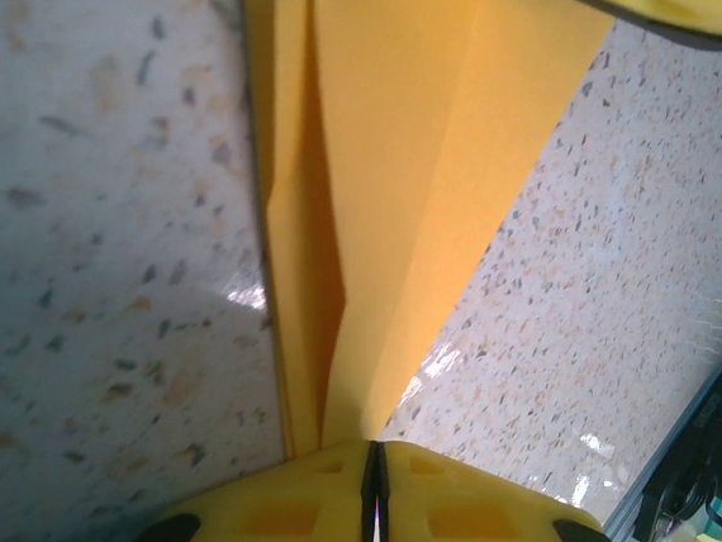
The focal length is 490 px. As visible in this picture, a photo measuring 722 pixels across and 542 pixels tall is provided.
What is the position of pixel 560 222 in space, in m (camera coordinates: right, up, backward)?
(0.050, 0.012, -0.122)

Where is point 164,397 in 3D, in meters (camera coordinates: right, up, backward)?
(-0.025, -0.016, -0.062)

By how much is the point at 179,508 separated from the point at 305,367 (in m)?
0.025

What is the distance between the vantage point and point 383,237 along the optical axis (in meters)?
0.079

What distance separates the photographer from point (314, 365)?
7.6cm

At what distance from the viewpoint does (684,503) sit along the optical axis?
0.331 metres

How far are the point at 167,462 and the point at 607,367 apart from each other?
16.8cm

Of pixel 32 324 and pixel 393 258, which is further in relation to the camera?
pixel 393 258

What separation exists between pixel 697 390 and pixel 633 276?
9.24 inches

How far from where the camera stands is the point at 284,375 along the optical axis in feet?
0.242

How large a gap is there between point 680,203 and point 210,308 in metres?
0.190

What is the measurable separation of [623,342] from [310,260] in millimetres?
162

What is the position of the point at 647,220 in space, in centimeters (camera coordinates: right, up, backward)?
(9.8, 1.7, -16.7)

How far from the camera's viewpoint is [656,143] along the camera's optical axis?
0.498 ft

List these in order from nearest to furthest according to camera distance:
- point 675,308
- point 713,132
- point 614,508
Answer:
point 713,132, point 675,308, point 614,508

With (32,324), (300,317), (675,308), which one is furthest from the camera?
(675,308)

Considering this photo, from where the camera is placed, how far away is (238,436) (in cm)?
7.2

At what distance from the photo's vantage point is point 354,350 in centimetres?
8.2

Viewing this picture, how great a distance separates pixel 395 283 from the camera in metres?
0.084

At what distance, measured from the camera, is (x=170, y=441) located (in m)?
0.064

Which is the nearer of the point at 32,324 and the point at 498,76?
the point at 32,324

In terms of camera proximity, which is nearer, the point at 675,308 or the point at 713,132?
the point at 713,132

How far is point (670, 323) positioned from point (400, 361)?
0.196 meters
